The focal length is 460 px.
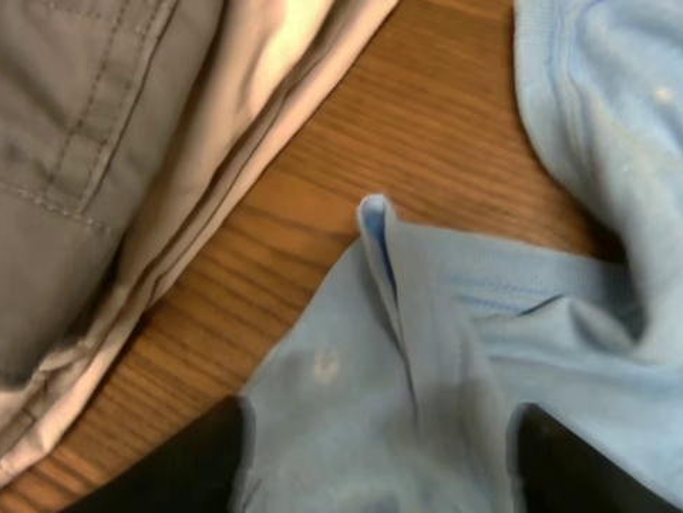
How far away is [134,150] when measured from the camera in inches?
4.63

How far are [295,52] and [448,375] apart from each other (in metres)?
0.116

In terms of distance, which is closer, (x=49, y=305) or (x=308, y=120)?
(x=49, y=305)

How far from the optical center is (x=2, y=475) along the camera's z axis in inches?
6.18

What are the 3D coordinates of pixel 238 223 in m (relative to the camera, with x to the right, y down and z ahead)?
(-0.038, -0.012, 0.175)

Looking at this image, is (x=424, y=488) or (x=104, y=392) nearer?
(x=424, y=488)

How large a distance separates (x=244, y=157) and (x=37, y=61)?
6.5 cm

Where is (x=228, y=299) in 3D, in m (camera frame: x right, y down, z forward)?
(-0.040, 0.016, 0.170)

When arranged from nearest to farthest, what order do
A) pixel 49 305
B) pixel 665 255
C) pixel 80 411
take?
pixel 49 305 < pixel 665 255 < pixel 80 411

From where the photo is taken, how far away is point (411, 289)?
0.154 m

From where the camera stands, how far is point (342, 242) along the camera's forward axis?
0.544ft

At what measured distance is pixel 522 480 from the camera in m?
0.084

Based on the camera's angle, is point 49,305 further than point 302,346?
No

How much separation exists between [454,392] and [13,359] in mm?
116

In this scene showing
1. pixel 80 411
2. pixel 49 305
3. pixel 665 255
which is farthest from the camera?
pixel 80 411

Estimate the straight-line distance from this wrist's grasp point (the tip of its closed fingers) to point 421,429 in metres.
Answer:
0.060

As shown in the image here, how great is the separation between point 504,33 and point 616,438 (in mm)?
148

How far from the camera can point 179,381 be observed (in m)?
0.167

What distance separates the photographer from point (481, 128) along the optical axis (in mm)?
164

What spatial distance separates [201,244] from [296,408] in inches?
2.67

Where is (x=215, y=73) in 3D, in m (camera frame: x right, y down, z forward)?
(-0.036, -0.053, 0.138)

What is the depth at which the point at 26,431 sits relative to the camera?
15.9 cm

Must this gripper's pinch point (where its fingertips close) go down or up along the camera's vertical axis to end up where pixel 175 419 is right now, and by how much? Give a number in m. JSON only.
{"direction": "down", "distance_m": 0.022}

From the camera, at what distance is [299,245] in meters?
0.169

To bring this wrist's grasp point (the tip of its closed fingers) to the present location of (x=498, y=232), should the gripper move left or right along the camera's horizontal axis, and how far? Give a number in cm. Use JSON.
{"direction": "right", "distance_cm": 4.6}

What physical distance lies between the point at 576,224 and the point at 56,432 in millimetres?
189

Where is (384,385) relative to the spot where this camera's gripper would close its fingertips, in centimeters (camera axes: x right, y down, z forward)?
(0.7, 0.9, 5.8)
